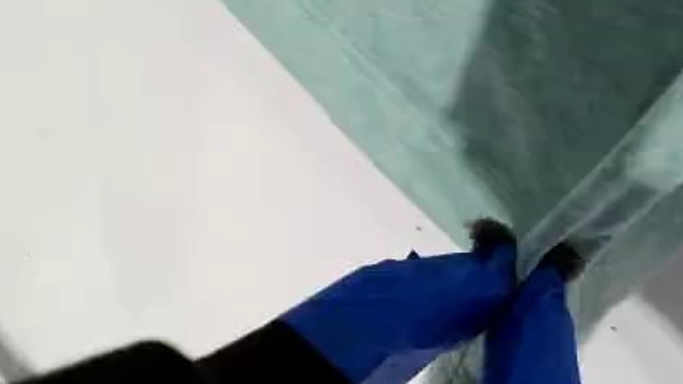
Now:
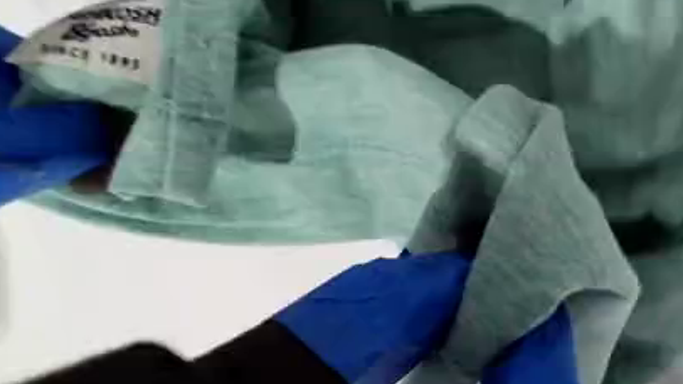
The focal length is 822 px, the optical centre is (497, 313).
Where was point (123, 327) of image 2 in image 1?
[25, 111]
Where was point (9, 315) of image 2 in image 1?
out of view
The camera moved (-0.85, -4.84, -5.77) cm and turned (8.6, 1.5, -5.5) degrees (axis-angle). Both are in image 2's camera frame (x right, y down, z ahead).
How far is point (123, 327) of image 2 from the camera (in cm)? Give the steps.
In image 1: (25, 111)
Lens distortion: small
Corrected for the turn = (25, 111) rotated by (-8.6, -1.5, 5.5) degrees = (26, 192)
Disparity in y = 192 − 327 = -135 px
Pixels from centre = 192 − 313 = -121 px
Depth = (focal length × move down − pixels from centre × move ahead) / disparity = (822 × (-4.84) − (-121) × (-5.77)) / (-135) = (-3978.48 − 698.17) / (-135) = -4676.65 / (-135) = 34.6 cm
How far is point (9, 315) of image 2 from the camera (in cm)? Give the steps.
In image 1: out of view, so can't triangulate
Depth by eye ≈ 40.3 cm
